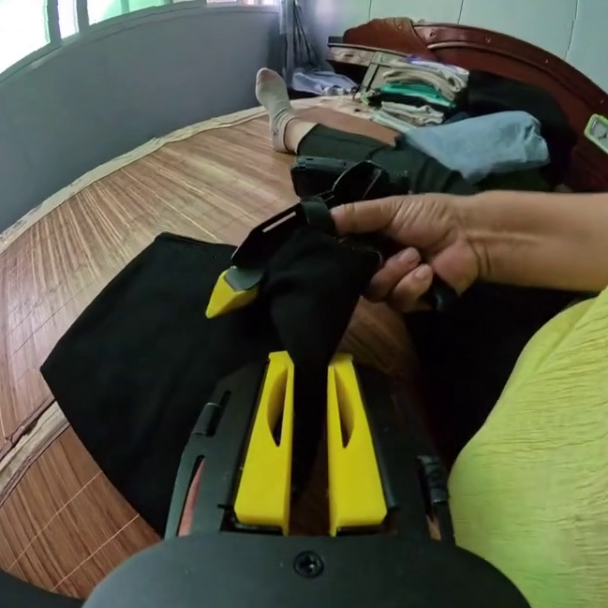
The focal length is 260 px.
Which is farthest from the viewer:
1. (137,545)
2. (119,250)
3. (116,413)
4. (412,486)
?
(119,250)

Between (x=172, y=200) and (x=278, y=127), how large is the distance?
0.371m

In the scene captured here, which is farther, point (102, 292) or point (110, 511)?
point (102, 292)

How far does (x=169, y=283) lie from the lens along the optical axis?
0.379 m

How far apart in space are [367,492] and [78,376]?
41.3 cm

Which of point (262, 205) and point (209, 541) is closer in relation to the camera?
point (209, 541)

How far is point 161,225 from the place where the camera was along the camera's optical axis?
50.7 centimetres

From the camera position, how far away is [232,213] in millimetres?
525

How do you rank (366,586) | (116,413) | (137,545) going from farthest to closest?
(116,413) > (137,545) > (366,586)

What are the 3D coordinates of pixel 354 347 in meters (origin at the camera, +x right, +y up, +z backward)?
(0.067, -0.055, -0.339)

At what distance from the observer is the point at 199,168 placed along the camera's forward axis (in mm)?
680

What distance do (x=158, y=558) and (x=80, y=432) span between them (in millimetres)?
338

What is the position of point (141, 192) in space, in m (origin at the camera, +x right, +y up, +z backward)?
(-0.427, 0.317, -0.614)

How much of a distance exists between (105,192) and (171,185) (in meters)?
0.249

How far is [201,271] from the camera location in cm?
39.3

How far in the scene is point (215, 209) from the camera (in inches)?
21.13

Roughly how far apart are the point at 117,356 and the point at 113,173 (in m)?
0.782

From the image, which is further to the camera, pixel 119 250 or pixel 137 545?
pixel 119 250

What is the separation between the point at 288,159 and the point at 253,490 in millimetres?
802

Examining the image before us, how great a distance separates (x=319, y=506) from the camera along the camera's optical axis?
223 millimetres

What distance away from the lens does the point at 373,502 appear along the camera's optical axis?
0.179 ft

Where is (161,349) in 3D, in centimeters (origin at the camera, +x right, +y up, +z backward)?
(-18.3, -5.2, -30.8)

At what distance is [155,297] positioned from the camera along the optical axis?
1.189 ft
